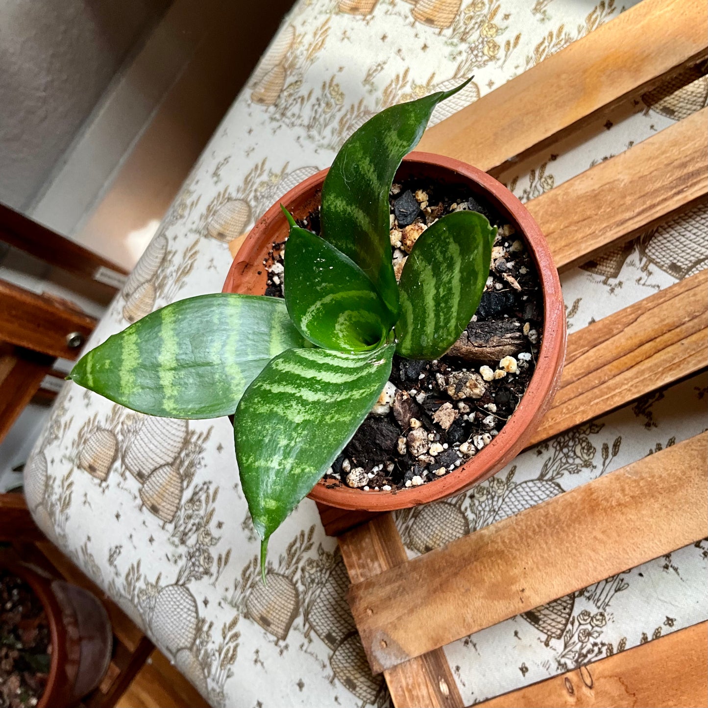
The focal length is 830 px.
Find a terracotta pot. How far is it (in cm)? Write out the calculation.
Location: (546, 359)
Edges: (325, 172), (506, 464)
Size in the image = sqrt((506 - 325)^2 + (464 - 172)^2) = 344 px
Physical size ≈ 11.7 cm
Distance = focal length * physical size / size in the image = 830 * 11.7 / 344 = 28.2 cm
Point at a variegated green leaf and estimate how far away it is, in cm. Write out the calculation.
Location: (372, 187)
Edges: (355, 262), (398, 105)
Size in the image = sqrt((398 - 355)^2 + (262 - 105)^2) = 163 px
Physical size ≈ 5.0 cm
Distance = focal length * physical size / size in the image = 830 * 5.0 / 163 = 25.5 cm
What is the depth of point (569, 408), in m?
0.32
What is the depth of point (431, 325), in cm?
24.6
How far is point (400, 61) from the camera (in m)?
0.41
